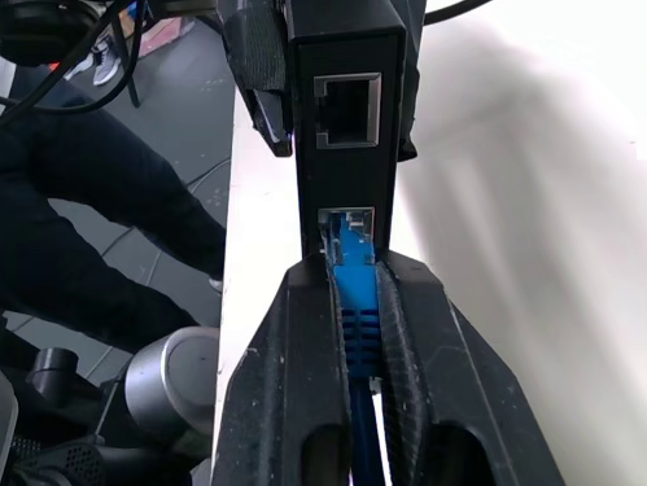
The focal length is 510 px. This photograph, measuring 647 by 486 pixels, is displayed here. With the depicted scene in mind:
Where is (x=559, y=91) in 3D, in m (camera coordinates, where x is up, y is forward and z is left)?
(0.066, 0.222, -0.102)

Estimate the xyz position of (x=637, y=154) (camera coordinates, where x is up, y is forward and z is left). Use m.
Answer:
(0.033, 0.191, -0.115)

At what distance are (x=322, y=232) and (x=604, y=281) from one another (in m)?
0.118

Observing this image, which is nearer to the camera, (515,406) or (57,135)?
(515,406)

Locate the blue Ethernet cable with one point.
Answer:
[355,316]

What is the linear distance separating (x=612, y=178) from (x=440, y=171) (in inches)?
2.69

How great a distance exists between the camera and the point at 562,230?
0.192 meters

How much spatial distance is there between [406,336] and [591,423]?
12.0 cm

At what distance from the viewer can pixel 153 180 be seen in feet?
2.708

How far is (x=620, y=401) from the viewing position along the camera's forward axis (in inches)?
6.19

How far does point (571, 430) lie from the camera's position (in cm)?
15.9

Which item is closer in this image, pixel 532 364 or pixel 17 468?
pixel 532 364

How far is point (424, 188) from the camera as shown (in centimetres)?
23.2

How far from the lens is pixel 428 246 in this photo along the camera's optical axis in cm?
21.6

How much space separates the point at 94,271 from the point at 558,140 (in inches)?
28.24

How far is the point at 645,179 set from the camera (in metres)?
0.186

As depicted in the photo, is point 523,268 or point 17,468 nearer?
point 523,268

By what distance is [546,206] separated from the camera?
0.200m
